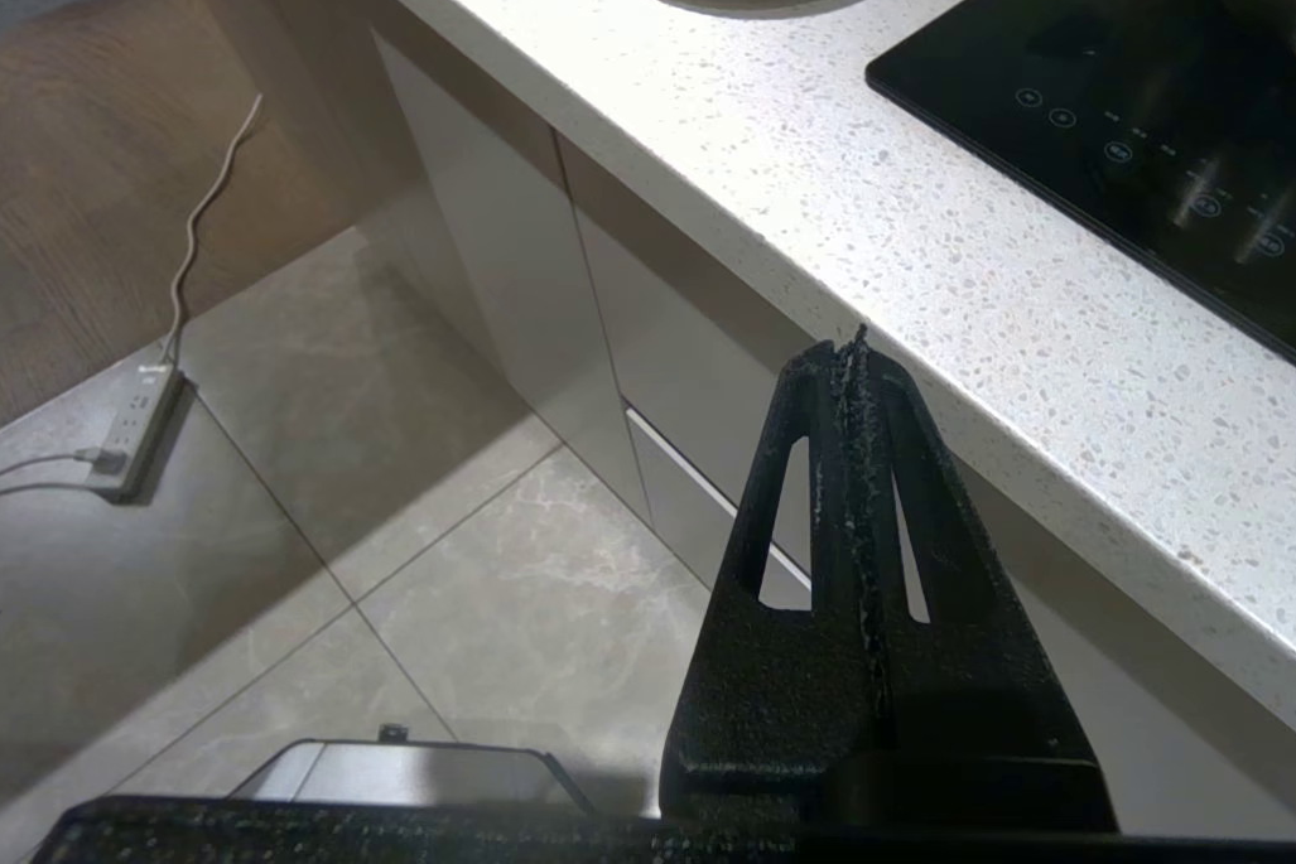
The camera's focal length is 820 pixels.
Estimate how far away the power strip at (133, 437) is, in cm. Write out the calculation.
True span ≈ 21.6 cm
Edge pixels: (106, 498), (166, 365)
Span in pixels = √((166 − 106)² + (498 − 365)²) = 146 px
Distance = focal length × true span ÷ span in pixels = 820 × 21.6 ÷ 146 = 121.3 cm
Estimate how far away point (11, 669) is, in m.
1.03
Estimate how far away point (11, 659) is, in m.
1.04
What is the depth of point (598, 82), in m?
0.39
